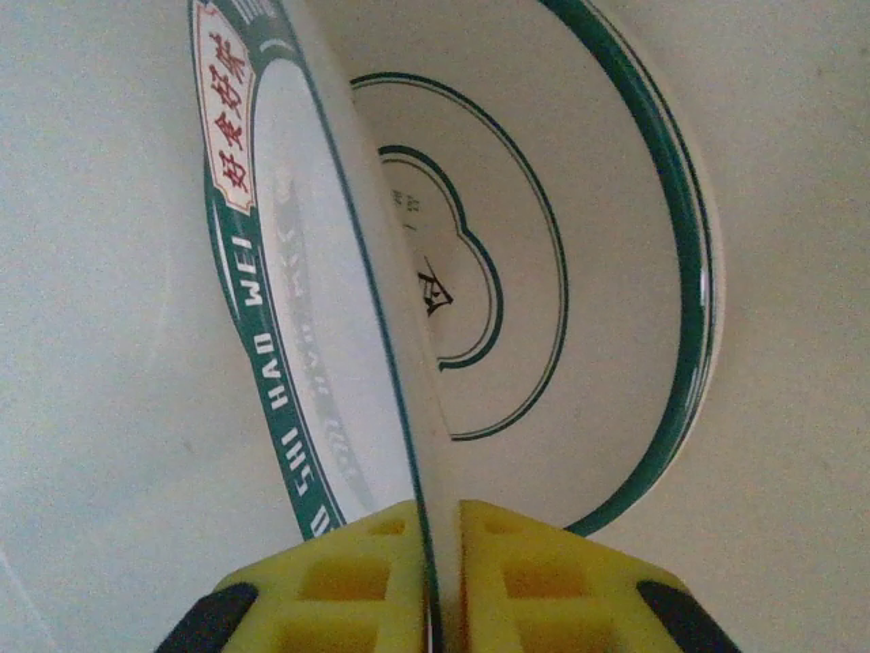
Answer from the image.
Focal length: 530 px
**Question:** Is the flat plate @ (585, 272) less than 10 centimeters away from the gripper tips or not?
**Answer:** Yes.

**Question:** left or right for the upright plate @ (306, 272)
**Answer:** Going by the photo, left.

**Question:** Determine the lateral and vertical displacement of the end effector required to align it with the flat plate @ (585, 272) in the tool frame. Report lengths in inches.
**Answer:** It's 1.4 inches right and 1.0 inches up in the gripper's frame.

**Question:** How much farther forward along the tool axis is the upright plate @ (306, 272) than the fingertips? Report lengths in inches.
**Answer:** Close to 3.6 inches.

